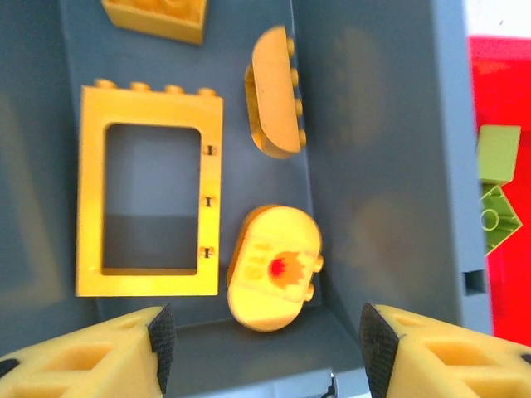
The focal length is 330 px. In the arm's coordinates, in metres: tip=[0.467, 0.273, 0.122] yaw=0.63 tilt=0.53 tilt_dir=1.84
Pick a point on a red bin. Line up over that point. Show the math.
Red bin: at (498, 83)
Spot straight below the gripper: (238, 276)
Error right in the picture ≈ 0.123 m
Error up in the picture ≈ 0.092 m
Picture right, in the arm's axes = (cos(yaw), sin(yaw)) = (cos(0.63), sin(0.63)) = (0.808, 0.589)
Picture up, in the arm's axes = (-sin(yaw), cos(yaw)) = (-0.589, 0.808)
Move = error right * picture right + error up * picture up = 0.123 * (0.808, 0.589) + 0.092 * (-0.589, 0.808) = (0.045, 0.147) m
Goal = tip + move = (0.467, 0.273) + (0.045, 0.147) = (0.512, 0.420) m
Distance to move = sqrt(0.045^2 + 0.147^2) = 0.154 m
Lined up already (within 0.02 m)? 0.154 >= 0.02, so no
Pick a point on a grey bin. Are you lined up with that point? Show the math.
Grey bin: at (382, 124)
Spot straight below the gripper: (238, 276)
Error right in the picture ≈ 0.047 m
Error up in the picture ≈ 0.063 m
Picture right, in the arm's axes = (cos(yaw), sin(yaw)) = (cos(0.63), sin(0.63)) = (0.808, 0.589)
Picture up, in the arm's axes = (-sin(yaw), cos(yaw)) = (-0.589, 0.808)
Move = error right * picture right + error up * picture up = 0.047 * (0.808, 0.589) + 0.063 * (-0.589, 0.808) = (0.001, 0.079) m
Goal = tip + move = (0.467, 0.273) + (0.001, 0.079) = (0.468, 0.352) m
Distance to move = sqrt(0.001^2 + 0.079^2) = 0.079 m
Lined up (within 0.02 m)? 0.079 >= 0.02, so no
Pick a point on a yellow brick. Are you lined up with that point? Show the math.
Yellow brick: at (158, 16)
Spot straight below the gripper: (238, 276)
Error right in the picture ≈ -0.038 m
Error up in the picture ≈ 0.131 m
Picture right, in the arm's axes = (cos(yaw), sin(yaw)) = (cos(0.63), sin(0.63)) = (0.808, 0.589)
Picture up, in the arm's axes = (-sin(yaw), cos(yaw)) = (-0.589, 0.808)
Move = error right * picture right + error up * picture up = -0.038 * (0.808, 0.589) + 0.131 * (-0.589, 0.808) = (-0.108, 0.083) m
Goal = tip + move = (0.467, 0.273) + (-0.108, 0.083) = (0.359, 0.356) m
Distance to move = sqrt((-0.108)^2 + 0.083^2) = 0.136 m
Lined up (within 0.02 m)? 0.136 >= 0.02, so no
